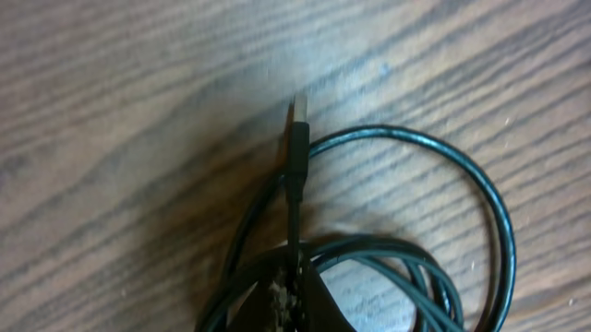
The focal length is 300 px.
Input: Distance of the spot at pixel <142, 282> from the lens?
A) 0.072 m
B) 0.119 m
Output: B
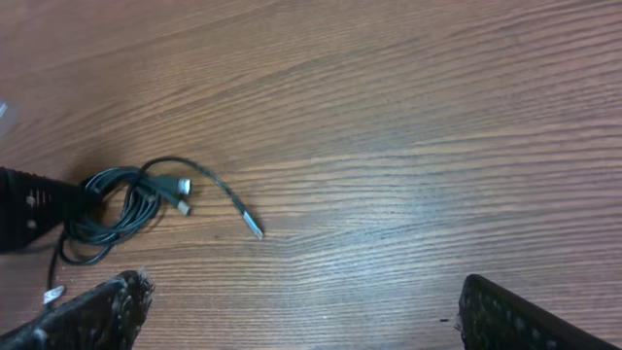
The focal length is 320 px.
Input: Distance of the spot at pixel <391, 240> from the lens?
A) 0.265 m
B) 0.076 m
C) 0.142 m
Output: A
